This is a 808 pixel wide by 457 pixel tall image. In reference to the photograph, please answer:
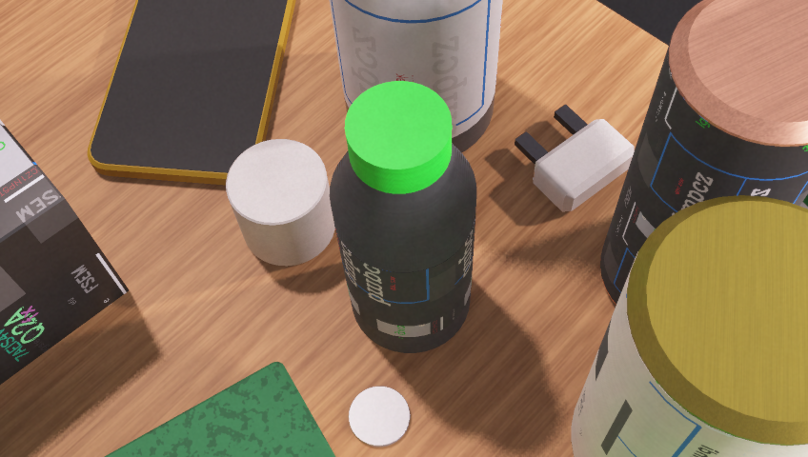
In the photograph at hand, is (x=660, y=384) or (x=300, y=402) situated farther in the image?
(x=300, y=402)

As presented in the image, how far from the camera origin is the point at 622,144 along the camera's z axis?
37.4 cm

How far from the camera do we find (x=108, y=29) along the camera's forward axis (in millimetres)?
434

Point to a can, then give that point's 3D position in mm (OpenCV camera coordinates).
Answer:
(717, 122), at (81, -27, 240)

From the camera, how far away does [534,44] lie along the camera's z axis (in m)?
0.420

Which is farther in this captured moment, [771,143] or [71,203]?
[71,203]

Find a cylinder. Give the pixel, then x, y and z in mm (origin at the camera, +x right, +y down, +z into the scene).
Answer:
(281, 201), at (-45, -10, 344)

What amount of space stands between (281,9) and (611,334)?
24.2 cm

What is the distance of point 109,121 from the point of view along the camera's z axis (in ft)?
1.305

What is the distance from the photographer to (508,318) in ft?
1.169

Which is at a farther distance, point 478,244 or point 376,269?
point 478,244

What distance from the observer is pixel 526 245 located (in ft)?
1.218

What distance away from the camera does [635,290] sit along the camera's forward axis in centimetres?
23.0

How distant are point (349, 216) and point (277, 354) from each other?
94mm

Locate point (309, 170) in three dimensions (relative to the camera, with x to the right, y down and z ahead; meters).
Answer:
(-0.036, -0.022, 0.350)

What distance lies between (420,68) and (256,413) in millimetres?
134

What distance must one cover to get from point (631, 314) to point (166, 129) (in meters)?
0.237

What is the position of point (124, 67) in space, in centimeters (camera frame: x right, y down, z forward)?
(-12.4, -7.1, 41.2)

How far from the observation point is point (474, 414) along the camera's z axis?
0.339m
